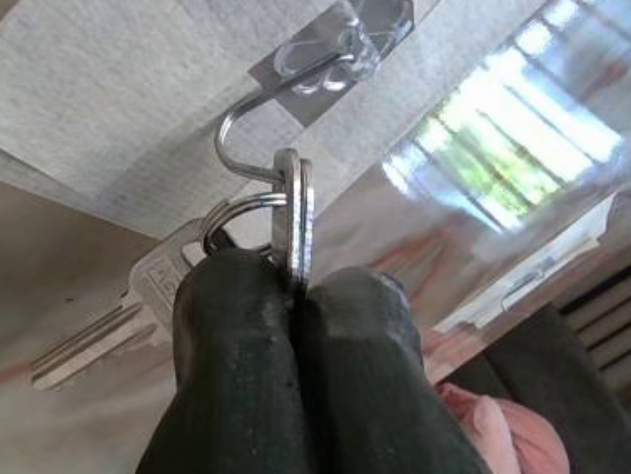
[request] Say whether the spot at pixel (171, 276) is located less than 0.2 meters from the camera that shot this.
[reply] Yes
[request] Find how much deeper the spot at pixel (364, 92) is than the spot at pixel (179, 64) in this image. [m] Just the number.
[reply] 0.032
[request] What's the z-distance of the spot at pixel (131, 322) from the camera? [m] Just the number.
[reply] 0.111
